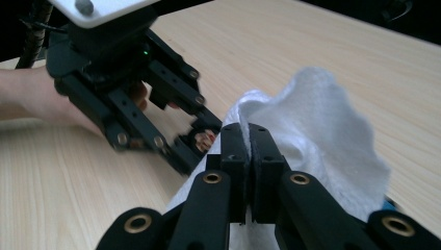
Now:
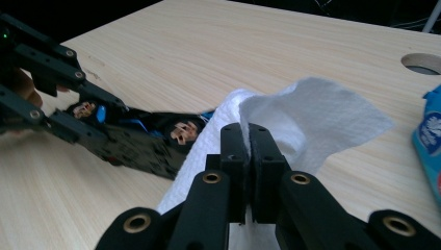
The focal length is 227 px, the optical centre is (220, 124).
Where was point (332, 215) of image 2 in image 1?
on the gripper
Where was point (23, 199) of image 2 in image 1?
[119, 169]
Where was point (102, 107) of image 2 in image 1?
moved
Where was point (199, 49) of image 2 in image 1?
[280, 53]
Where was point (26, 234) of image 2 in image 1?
[125, 203]
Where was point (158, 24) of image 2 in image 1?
[236, 18]
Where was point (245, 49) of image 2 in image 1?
[330, 62]
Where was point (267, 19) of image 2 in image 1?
[353, 33]
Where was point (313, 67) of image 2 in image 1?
[407, 96]
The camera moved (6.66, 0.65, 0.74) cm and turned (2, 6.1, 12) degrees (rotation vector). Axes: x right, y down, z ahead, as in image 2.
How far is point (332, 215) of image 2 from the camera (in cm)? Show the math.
Match in image 1: it moves with the camera, so can't triangulate
Depth by eye ≈ 5.2 cm
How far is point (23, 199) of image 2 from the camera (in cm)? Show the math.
Match in image 1: (119, 169)
Lens distortion: small
Without the rotation = (119, 169) rotated by (-2, -6.1, -12) degrees = (101, 204)
Shift in x = 101 - 23 = 78 px
Pixels from centre = 101 - 220 = -119 px
Depth = (focal length · move right - pixels from centre · move ahead) / shift = (227 · 6.66 - (-119) · 0.74) / 78 = (1511.82 - (-88.06)) / 78 = 1599.88 / 78 = 20.5 cm
